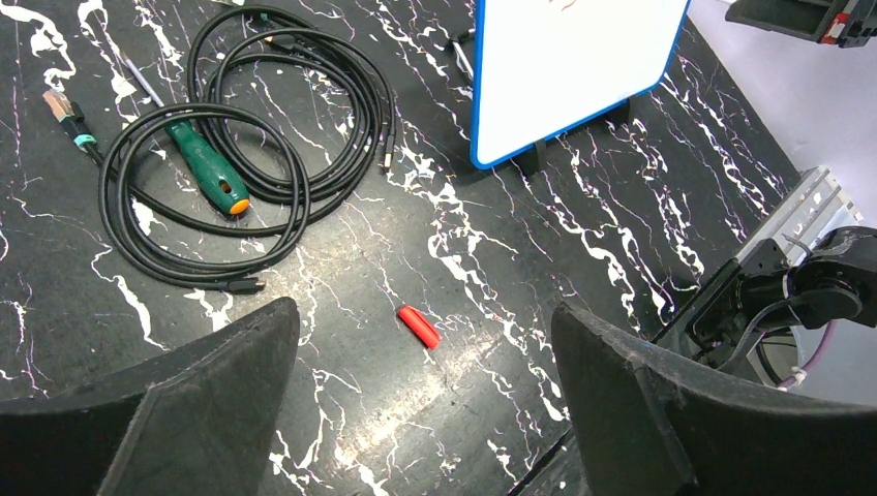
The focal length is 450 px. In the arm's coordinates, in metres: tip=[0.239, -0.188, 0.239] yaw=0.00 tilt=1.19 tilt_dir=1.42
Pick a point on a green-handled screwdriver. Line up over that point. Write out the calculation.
Green-handled screwdriver: pixel (210, 168)
Going straight down, the gripper lands at: (326, 350)
Error right in the image ≈ -0.097 m
Error up in the image ≈ 0.127 m
Image right, in the arm's axes = (cos(yaw), sin(yaw)) = (cos(0.00), sin(0.00)) = (1.000, 0.000)
Image up, in the arm's axes = (-sin(yaw), cos(yaw)) = (0.000, 1.000)
Move = error right * image right + error up * image up = -0.097 * (1.000, 0.000) + 0.127 * (0.000, 1.000) = (-0.097, 0.127) m
Target = tip + move = (0.239, -0.188) + (-0.097, 0.127) = (0.142, -0.061) m
Length of the move = sqrt((-0.097)^2 + 0.127^2) = 0.160 m
Lined up to begin with (within 0.02 m)? 0.160 >= 0.02, so no
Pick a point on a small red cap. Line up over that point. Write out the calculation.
Small red cap: pixel (419, 327)
Going straight down, the gripper lands at: (326, 350)
Error right in the image ≈ 0.073 m
Error up in the image ≈ 0.020 m
Image right, in the arm's axes = (cos(yaw), sin(yaw)) = (cos(0.00), sin(0.00)) = (1.000, 0.000)
Image up, in the arm's axes = (-sin(yaw), cos(yaw)) = (0.000, 1.000)
Move = error right * image right + error up * image up = 0.073 * (1.000, 0.000) + 0.020 * (0.000, 1.000) = (0.073, 0.020) m
Target = tip + move = (0.239, -0.188) + (0.073, 0.020) = (0.312, -0.168) m
Length of the move = sqrt(0.073^2 + 0.020^2) = 0.076 m
Lined up to begin with (within 0.02 m)? 0.076 >= 0.02, so no
